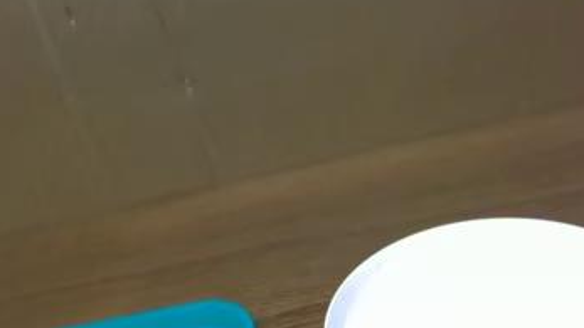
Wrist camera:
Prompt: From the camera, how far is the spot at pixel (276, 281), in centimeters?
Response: 44.1

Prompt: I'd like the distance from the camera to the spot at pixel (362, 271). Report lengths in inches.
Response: 14.9

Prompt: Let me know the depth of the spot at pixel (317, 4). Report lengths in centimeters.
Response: 56.4

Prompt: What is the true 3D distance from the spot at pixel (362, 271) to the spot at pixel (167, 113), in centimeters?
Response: 33.0

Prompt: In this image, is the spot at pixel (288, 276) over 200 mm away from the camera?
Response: yes

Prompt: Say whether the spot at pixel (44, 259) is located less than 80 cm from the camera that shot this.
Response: yes

